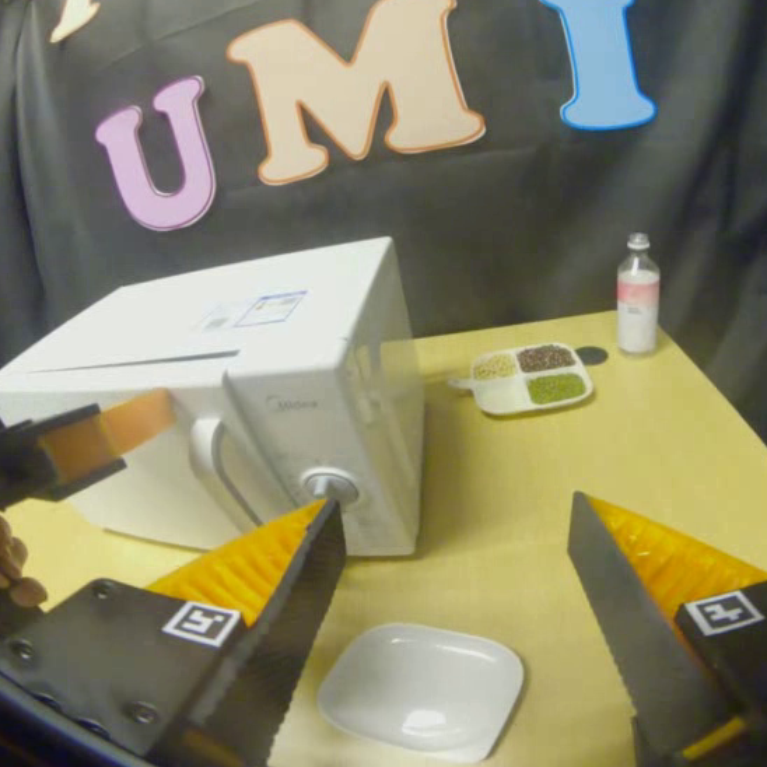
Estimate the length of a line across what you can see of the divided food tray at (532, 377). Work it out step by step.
Actual span ≈ 15.9 cm
Edges: (468, 390), (585, 369)
Apparent span = √((585 − 468)² + (390 − 369)²) = 119 px
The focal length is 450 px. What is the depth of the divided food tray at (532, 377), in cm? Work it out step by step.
Depth = focal length × actual span / apparent span = 450 × 15.9 / 119 = 60.1 cm
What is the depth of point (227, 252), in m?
0.694
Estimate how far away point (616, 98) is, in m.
0.566
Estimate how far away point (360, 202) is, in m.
0.655
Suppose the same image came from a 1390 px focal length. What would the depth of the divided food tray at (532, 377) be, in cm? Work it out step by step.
Depth = focal length × actual span / apparent span = 1390 × 15.9 / 119 = 185.7 cm
